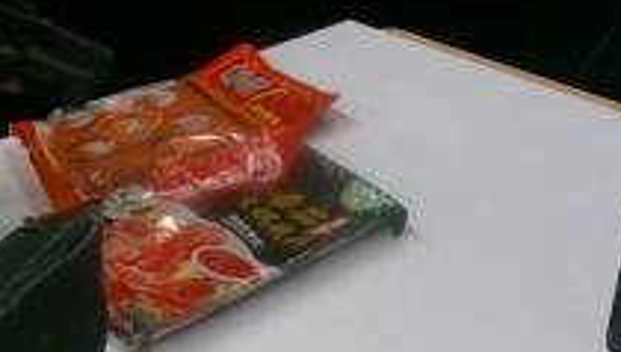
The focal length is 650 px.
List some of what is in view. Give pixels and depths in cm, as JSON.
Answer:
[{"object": "red packet", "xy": [261, 84], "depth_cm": 63.1}, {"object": "black-and-red food packet", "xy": [243, 235], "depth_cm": 40.3}]

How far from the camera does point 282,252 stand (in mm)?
387

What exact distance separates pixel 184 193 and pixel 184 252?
0.07 meters

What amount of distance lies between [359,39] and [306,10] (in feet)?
2.96

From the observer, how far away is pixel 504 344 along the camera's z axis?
34.1cm

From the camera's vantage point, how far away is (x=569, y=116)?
544 millimetres

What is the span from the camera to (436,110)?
575 mm

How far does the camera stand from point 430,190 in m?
0.47

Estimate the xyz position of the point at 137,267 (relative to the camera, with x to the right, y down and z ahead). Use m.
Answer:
(-0.105, 0.056, 0.385)

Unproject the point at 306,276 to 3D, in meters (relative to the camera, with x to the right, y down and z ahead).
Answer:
(-0.003, 0.063, 0.400)

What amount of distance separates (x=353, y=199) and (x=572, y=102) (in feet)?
0.84

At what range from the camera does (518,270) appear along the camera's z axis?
1.279 ft

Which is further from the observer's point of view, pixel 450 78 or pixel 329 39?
pixel 329 39

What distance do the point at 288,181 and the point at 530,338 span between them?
20.3cm

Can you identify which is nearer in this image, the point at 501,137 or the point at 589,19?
the point at 501,137

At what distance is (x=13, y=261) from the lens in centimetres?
7.6

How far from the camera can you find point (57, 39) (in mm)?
397

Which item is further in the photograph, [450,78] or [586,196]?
[450,78]
